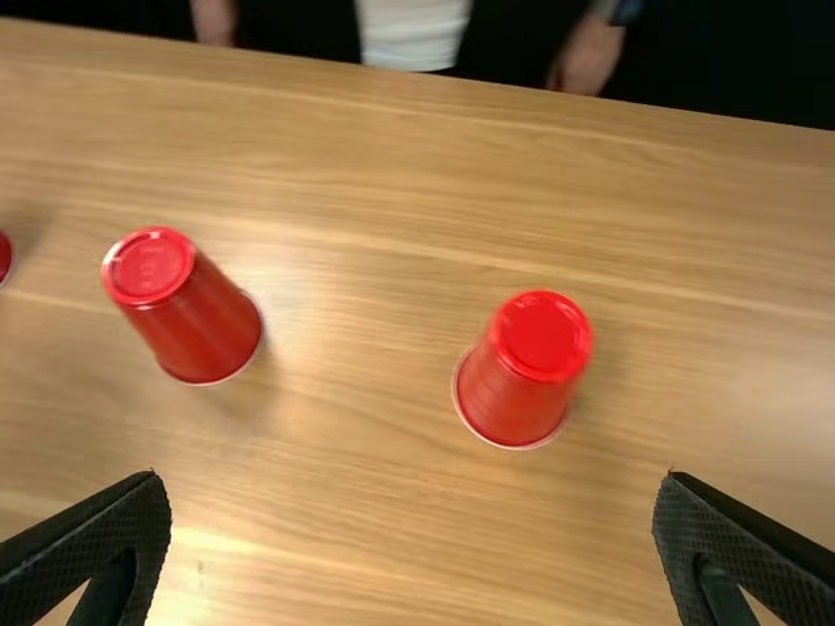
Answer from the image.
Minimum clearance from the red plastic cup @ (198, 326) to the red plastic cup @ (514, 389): 16.5 centimeters
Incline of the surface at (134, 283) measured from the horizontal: 1°
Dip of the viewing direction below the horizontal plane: 64°
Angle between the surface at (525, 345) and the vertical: 89°
